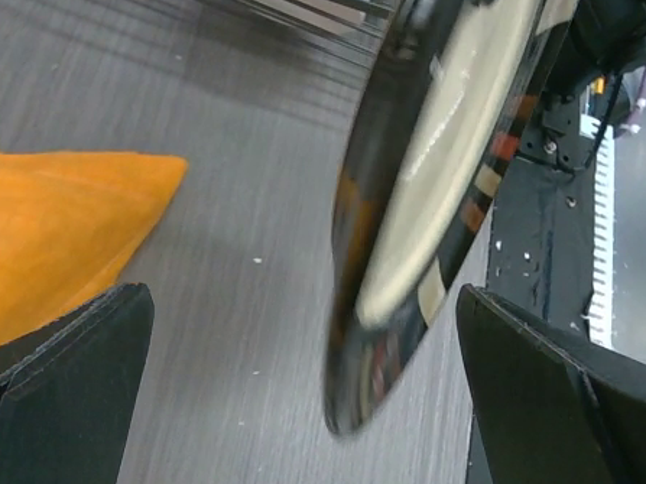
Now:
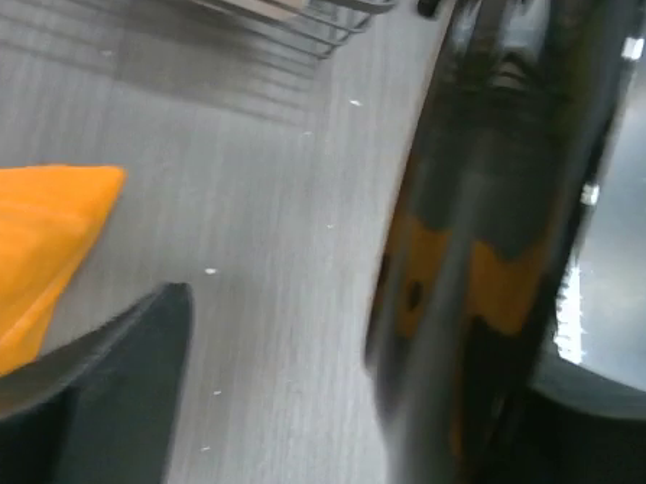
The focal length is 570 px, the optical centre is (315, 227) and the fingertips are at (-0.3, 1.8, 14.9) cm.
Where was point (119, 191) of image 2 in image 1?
[181, 179]
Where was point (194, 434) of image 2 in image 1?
[231, 408]
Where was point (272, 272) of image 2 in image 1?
[314, 265]
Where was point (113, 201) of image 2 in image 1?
[176, 187]
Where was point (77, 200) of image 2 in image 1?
[144, 183]
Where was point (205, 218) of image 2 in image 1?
[257, 211]
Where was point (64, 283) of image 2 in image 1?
[129, 255]
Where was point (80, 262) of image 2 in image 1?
[144, 238]
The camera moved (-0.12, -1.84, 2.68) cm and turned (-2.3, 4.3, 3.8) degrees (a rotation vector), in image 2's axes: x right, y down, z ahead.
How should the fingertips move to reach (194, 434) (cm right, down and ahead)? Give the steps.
Same point in image 1: (231, 408)
Lens distortion: small
With the camera's turn undone = (231, 408) rotated by (2.3, -4.3, -3.8) degrees = (200, 392)
Disparity in y = 392 - 434 = -42 px
Pixels from centre = 392 - 227 = 165 px
Depth = (focal length * move down - pixels from centre * move ahead) / disparity = (570 * (-1.84) - 165 * 2.68) / (-42) = (-1048.8 - 442.2) / (-42) = -1491 / (-42) = 35.5 cm
Right of the camera = (x - centre x) * depth / focal length = (194 - 315) * 35.5 / 570 = -7.5 cm
Down from the camera = (y - centre y) * depth / focal length = (434 - 227) * 35.5 / 570 = 12.9 cm
Offset = (right, down, depth) - fingertips = (-7.5, 12.9, 35.5) - (-0.3, 1.8, 14.9) = (-7.2, 11.1, 20.6) cm
Between the fingers? no
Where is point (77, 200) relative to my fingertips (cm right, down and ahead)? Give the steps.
Same point in image 1: (144, 183)
Lens distortion: small
With the camera's turn undone = (144, 183) rotated by (2.3, -4.3, -3.8) degrees = (92, 172)
Disparity in y = 172 - 200 = -28 px
Pixels from centre = 172 - 227 = -55 px
Depth = (focal length * move down - pixels from centre * move ahead) / disparity = (570 * (-1.84) - (-55) * 2.68) / (-28) = (-1048.8 - (-147.4)) / (-28) = -901.4 / (-28) = 32.2 cm
Right of the camera = (x - centre x) * depth / focal length = (77 - 315) * 32.2 / 570 = -13.4 cm
Down from the camera = (y - centre y) * depth / focal length = (200 - 227) * 32.2 / 570 = -1.5 cm
Offset = (right, down, depth) - fingertips = (-13.4, -1.5, 32.2) - (-0.3, 1.8, 14.9) = (-13.1, -3.3, 17.3) cm
Between the fingers? no
